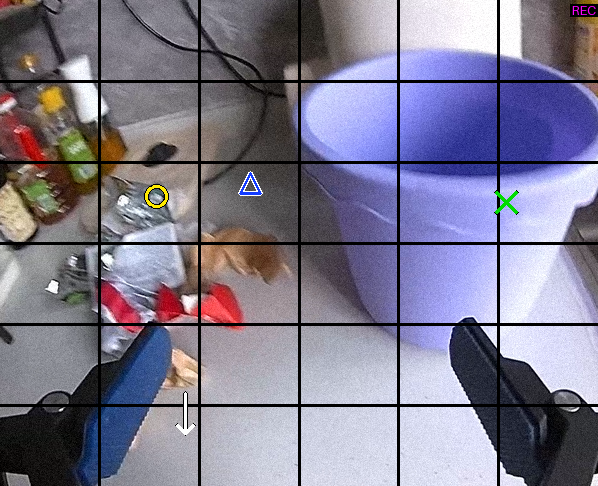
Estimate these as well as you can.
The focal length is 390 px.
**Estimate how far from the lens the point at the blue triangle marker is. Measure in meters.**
About 0.487m.

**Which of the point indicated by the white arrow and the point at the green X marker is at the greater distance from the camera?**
The point indicated by the white arrow is deeper.

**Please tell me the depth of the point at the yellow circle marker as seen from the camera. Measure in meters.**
It's roughly 0.372m from the lens.

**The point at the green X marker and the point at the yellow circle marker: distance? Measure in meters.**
Somewhere around 0.326m.

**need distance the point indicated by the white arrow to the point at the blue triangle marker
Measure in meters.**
Around 0.317m, point to point.

